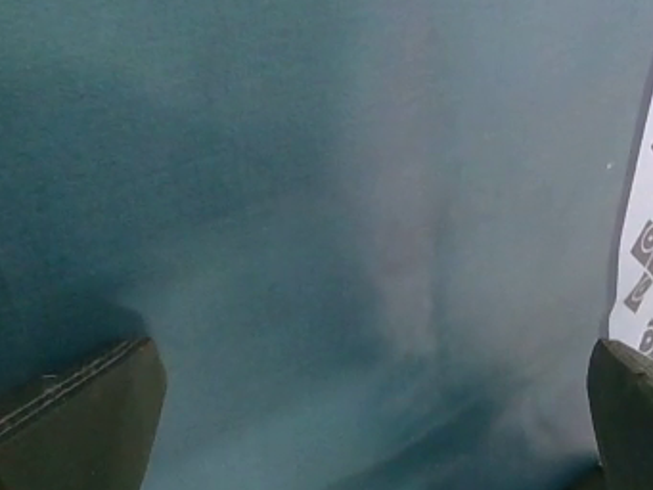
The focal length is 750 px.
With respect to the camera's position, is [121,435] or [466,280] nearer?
[121,435]

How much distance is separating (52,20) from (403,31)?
0.07m

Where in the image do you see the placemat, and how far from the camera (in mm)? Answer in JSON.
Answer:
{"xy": [251, 89], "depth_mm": 136}

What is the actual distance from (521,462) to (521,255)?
106 mm

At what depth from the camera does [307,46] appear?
13.9cm

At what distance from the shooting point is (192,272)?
0.15m

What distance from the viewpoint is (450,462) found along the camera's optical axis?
249mm

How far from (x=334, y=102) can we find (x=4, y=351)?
75 millimetres

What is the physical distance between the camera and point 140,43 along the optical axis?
0.395 ft

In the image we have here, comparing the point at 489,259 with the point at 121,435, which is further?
the point at 489,259

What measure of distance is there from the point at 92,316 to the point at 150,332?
0.01m

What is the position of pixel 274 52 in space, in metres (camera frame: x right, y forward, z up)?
(-0.009, 0.135, 0.035)

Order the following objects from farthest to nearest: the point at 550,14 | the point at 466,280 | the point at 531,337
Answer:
the point at 531,337 → the point at 466,280 → the point at 550,14

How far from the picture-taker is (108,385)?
0.13m

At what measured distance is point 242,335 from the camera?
16.3cm

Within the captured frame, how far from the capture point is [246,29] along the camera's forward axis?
130mm

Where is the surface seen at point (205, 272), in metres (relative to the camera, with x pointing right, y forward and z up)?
(-0.024, 0.149, -0.005)

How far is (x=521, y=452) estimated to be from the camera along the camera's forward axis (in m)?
0.28
